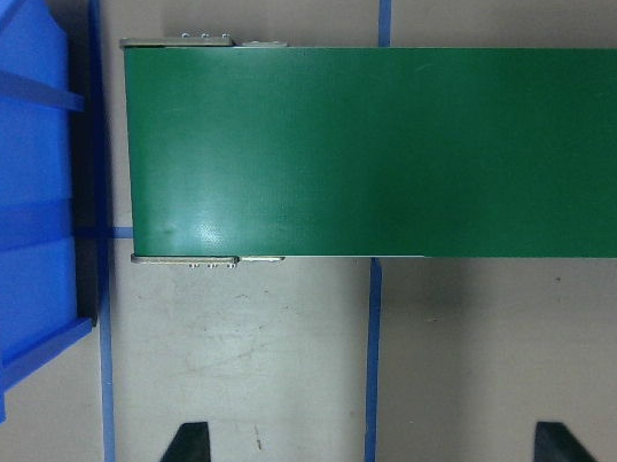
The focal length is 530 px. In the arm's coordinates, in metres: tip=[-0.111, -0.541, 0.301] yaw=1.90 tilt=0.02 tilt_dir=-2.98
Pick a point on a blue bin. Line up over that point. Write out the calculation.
Blue bin: at (20, 250)
Where the gripper would land: (351, 276)
Offset right in the image: about -0.234 m
Offset up in the image: about 0.038 m
Image right, in the arm's axes = (cos(yaw), sin(yaw)) = (cos(1.90), sin(1.90)) = (-0.323, 0.946)
Image up, in the arm's axes = (-sin(yaw), cos(yaw)) = (-0.946, -0.323)
Move = offset right * image right + offset up * image up = -0.234 * (-0.323, 0.946) + 0.038 * (-0.946, -0.323) = (0.040, -0.234) m
New position = tip + move = (-0.111, -0.541) + (0.040, -0.234) = (-0.071, -0.775) m
Length of the move = sqrt(0.040^2 + (-0.234)^2) = 0.237 m
Lined up before moving (within 0.02 m)? 0.237 >= 0.02, so no
